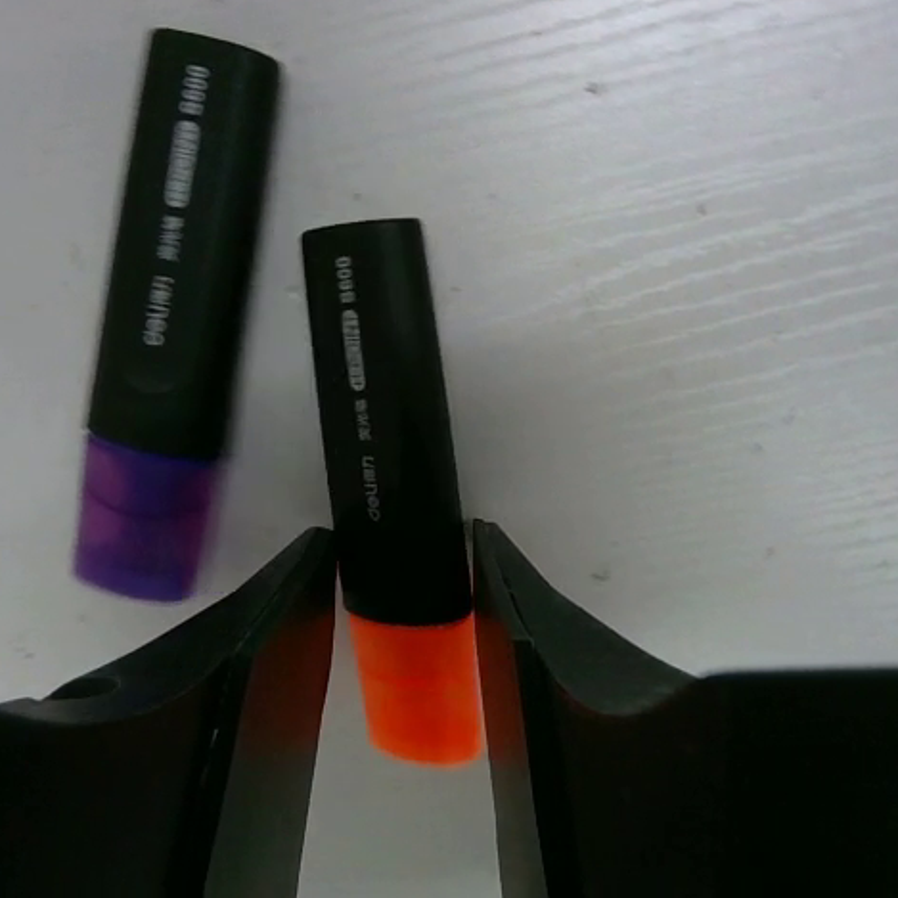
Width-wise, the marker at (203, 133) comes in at 2.5 centimeters.
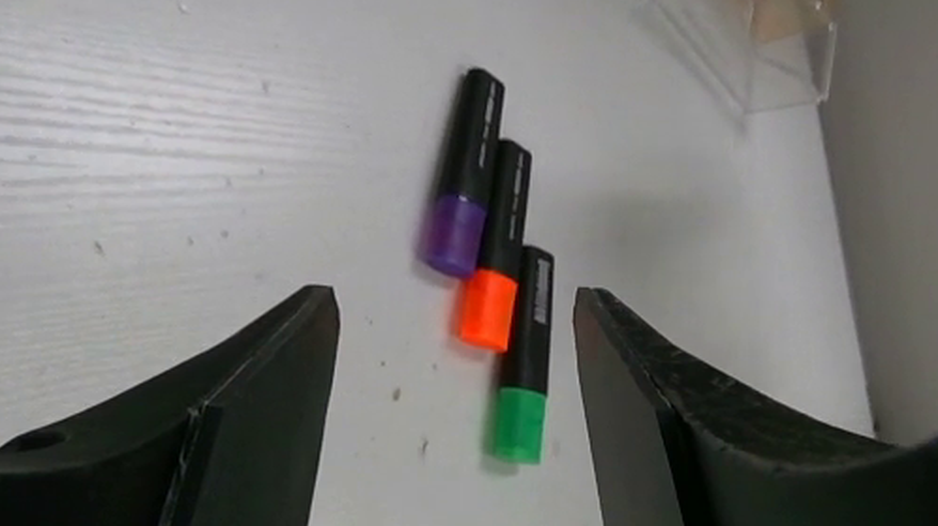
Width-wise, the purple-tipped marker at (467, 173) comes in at 2.3 centimeters.
